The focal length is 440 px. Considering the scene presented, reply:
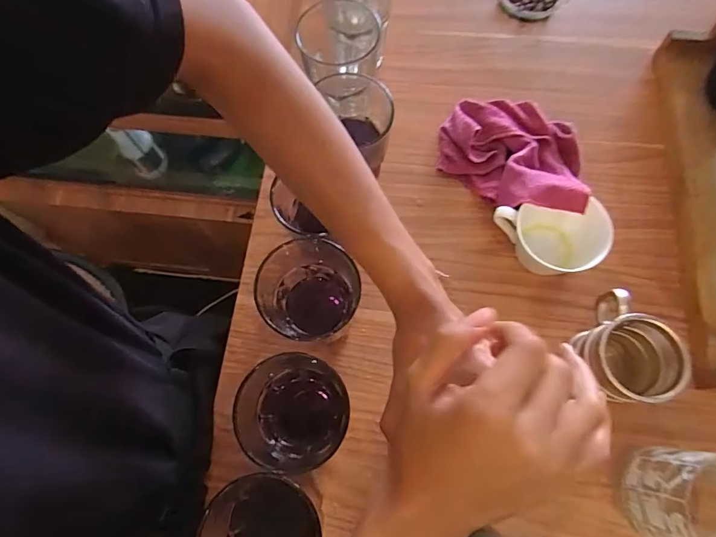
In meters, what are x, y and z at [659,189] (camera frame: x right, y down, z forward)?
(0.358, -0.094, 0.522)

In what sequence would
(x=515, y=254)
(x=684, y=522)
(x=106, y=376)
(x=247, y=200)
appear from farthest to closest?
(x=247, y=200)
(x=515, y=254)
(x=684, y=522)
(x=106, y=376)

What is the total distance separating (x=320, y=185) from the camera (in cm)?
31.1

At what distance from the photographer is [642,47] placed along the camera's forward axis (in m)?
0.581

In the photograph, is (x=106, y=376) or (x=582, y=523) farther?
(x=582, y=523)

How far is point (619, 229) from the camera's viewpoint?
50.3 centimetres

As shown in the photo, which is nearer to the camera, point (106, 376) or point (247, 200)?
point (106, 376)

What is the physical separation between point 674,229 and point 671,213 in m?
0.022

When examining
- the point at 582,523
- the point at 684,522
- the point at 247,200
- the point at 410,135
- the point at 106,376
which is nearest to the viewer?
the point at 106,376

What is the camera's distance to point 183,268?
1.483 meters

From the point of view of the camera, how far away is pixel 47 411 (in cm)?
23.0

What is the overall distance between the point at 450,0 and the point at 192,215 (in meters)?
0.745

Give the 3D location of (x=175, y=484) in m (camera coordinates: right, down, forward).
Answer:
(-0.155, 0.184, 0.374)

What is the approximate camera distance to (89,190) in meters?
1.080

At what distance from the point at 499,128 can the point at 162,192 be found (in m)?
0.861

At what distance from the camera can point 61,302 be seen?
10.47 inches

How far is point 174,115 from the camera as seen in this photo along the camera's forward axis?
0.797 metres

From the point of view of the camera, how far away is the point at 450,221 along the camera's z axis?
522 mm

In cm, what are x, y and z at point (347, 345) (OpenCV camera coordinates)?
(-1.1, 8.3, 47.7)

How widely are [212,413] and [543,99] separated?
55.3cm

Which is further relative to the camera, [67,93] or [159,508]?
[159,508]

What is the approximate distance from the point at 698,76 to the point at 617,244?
0.795 ft

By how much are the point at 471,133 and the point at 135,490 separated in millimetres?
480
